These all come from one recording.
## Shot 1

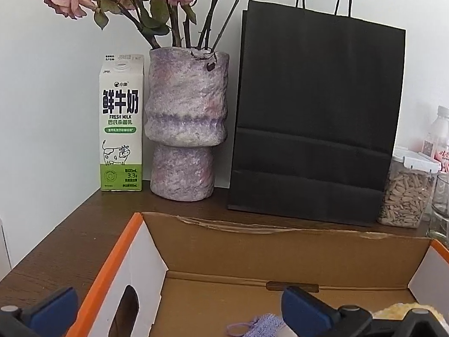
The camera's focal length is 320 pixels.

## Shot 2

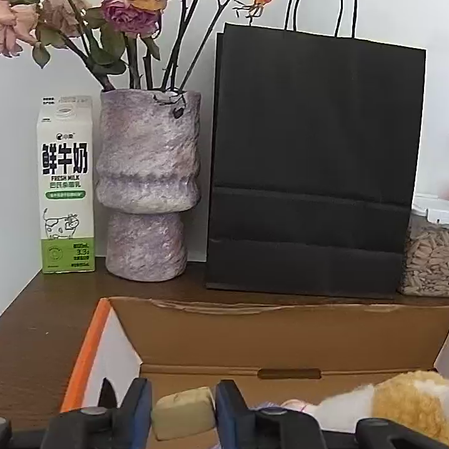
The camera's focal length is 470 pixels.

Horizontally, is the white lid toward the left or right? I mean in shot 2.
right
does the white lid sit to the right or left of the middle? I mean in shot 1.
right
